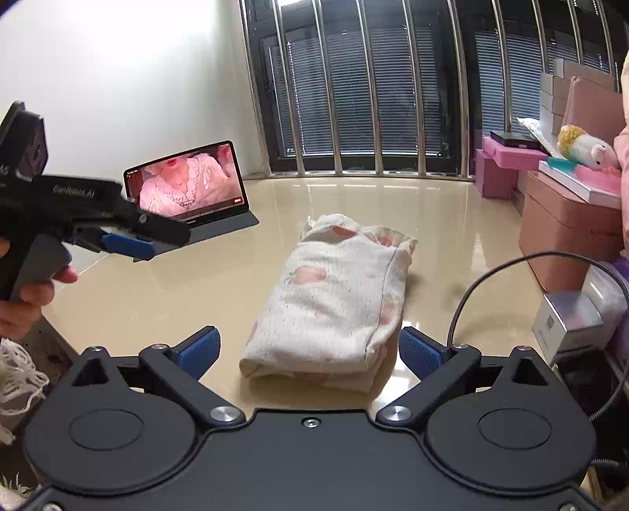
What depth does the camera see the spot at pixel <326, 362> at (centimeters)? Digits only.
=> 22.4
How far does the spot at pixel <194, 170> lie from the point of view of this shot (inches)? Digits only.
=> 25.2
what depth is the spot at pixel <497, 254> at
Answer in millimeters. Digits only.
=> 389
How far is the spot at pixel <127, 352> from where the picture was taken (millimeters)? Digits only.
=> 307
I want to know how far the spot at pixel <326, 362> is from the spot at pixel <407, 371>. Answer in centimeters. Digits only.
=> 8.1
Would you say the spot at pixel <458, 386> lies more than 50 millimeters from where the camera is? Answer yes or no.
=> Yes.
